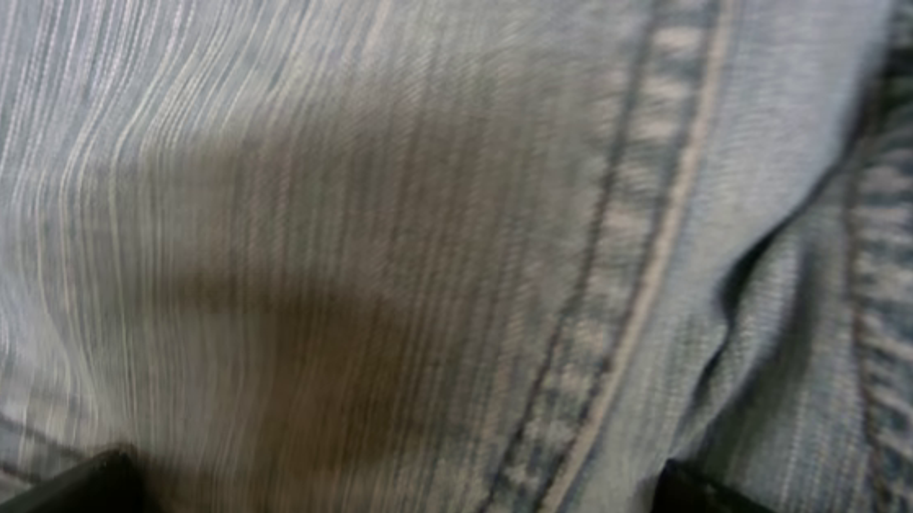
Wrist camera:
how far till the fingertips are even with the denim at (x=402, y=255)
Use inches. Approximately 0.7 inches.
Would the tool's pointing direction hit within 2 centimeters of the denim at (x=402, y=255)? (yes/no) No.
